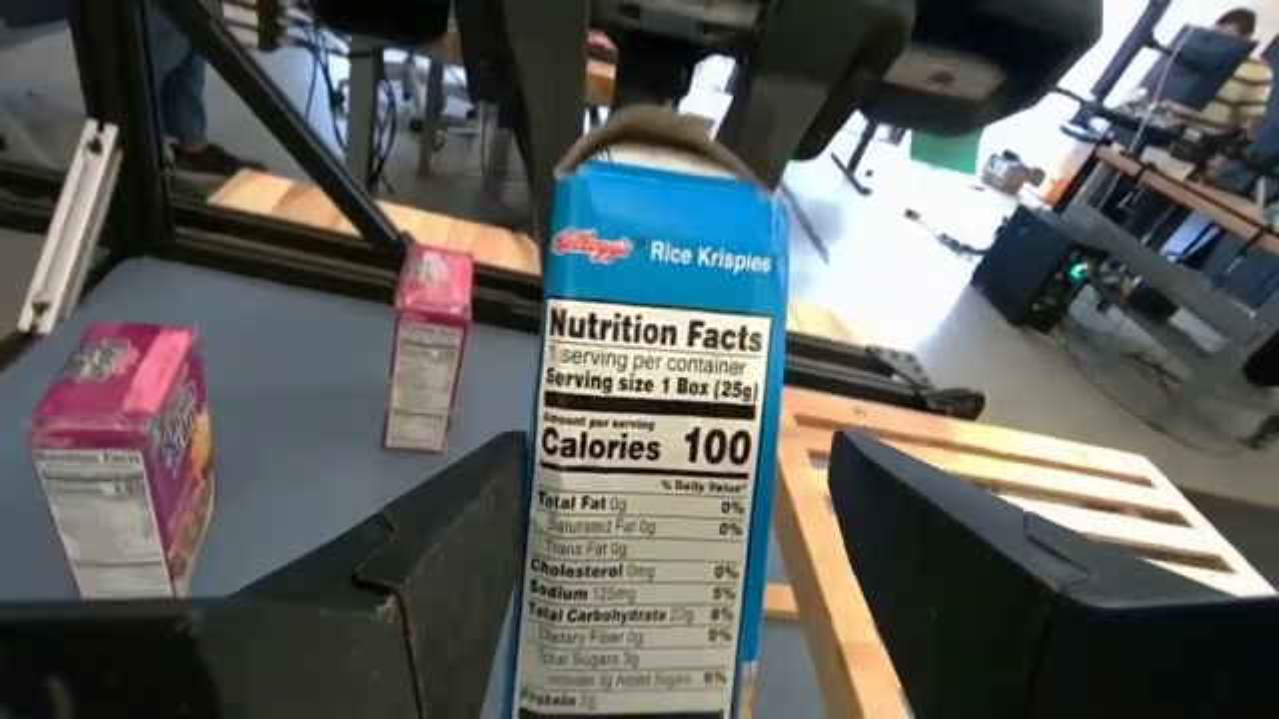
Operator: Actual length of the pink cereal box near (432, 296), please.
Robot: 13.5 centimetres
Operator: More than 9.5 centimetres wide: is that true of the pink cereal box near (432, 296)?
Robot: nope
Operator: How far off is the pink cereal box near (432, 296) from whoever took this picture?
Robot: 37.9 centimetres
